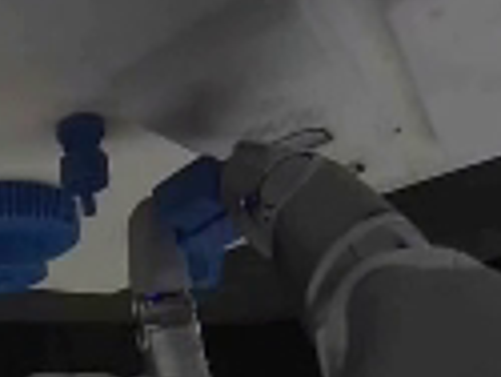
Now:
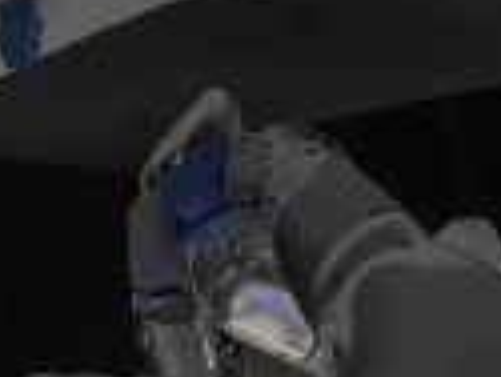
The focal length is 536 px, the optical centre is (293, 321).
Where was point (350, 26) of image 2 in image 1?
[492, 207]
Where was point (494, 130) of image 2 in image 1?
out of view
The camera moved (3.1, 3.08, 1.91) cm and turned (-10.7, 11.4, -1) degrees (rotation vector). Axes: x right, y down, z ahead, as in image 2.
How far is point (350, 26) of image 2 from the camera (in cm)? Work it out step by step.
Same point in image 1: (492, 207)
Lens distortion: too large to triangulate
Depth by eye ~ 34.5 cm
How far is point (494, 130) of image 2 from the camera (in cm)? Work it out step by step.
Same point in image 1: out of view, so can't triangulate
Depth by eye ~ 120.1 cm
